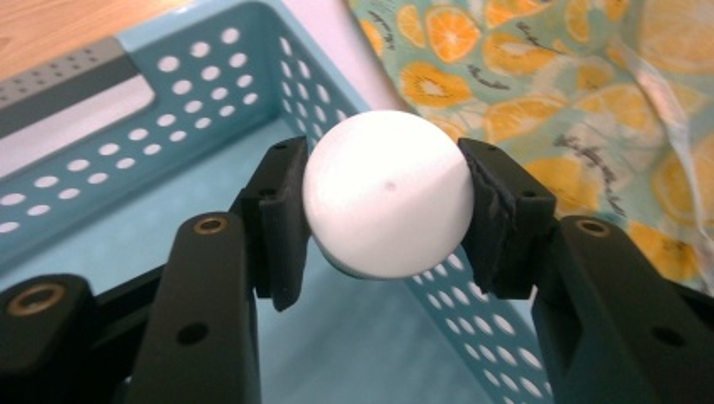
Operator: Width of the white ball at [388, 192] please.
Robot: 3.9 cm
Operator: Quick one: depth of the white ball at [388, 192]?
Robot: 7.6 cm
